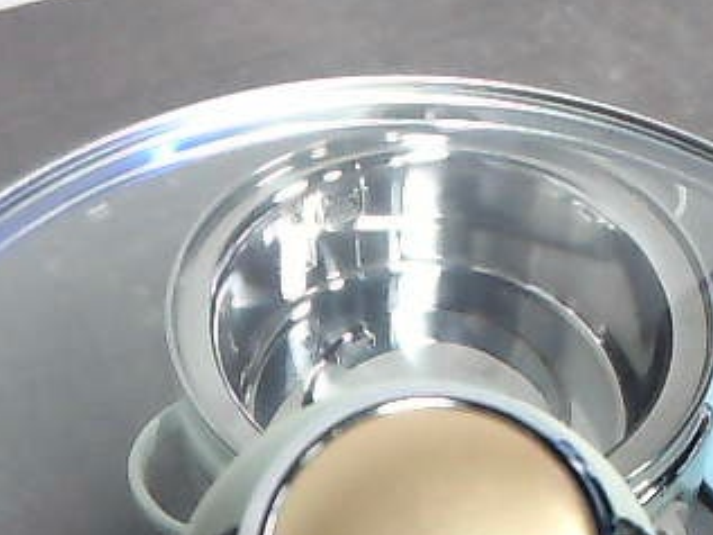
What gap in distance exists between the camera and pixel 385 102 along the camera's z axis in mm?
205

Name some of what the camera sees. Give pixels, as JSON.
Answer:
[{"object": "steamer", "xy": [435, 315]}]

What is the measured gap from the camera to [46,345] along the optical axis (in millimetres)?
598

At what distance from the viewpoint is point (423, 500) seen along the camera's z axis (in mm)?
108

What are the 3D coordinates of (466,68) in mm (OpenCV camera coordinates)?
(82, -147, 769)

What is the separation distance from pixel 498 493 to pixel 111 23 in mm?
780

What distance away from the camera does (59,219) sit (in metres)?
0.19

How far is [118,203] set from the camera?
0.636 feet

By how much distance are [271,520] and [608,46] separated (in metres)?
0.73

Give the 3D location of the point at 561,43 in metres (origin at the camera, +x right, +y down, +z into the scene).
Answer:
(0.156, -0.170, 0.786)

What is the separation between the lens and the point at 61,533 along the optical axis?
1.701 feet

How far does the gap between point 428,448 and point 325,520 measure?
1.4 centimetres

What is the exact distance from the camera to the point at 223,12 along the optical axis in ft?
2.69

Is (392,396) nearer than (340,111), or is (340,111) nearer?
(392,396)

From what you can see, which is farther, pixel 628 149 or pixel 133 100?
pixel 133 100

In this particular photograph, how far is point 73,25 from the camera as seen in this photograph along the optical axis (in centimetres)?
83.0

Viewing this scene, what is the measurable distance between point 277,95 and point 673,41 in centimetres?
65.6

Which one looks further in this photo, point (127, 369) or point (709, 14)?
point (709, 14)
